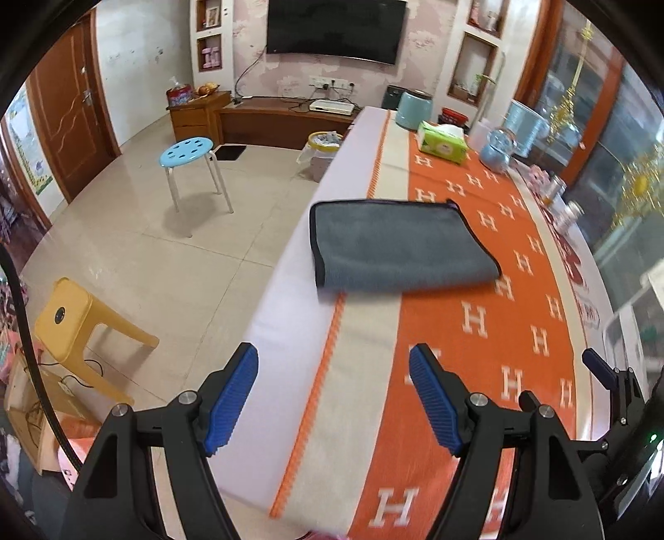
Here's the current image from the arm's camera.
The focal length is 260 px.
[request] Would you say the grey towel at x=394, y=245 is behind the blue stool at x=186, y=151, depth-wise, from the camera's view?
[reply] no
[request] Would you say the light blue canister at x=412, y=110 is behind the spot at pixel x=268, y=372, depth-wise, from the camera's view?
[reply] yes
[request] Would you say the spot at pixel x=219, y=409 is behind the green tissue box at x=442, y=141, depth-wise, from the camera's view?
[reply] no
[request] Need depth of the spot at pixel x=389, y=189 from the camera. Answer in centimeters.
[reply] Maybe 48.6 centimeters.
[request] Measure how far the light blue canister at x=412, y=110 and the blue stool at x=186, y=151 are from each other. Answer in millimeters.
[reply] About 1110 millimeters, straight-line.
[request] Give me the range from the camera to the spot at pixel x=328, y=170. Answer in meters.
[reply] Estimated at 0.508 meters.
